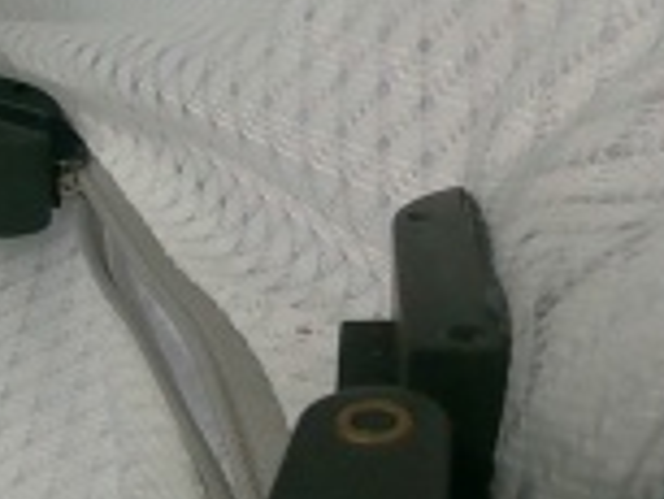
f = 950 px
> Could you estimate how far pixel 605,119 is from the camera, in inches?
Approximately 4.4 in.
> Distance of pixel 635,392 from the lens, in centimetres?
Around 7.3 cm.
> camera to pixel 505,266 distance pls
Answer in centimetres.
Somewhere near 9.7 cm.
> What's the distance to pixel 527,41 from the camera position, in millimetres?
Somewhere near 133 mm.
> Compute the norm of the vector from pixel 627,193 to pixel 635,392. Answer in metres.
Best guess: 0.032 m.
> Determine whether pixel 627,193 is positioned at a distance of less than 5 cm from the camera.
nope
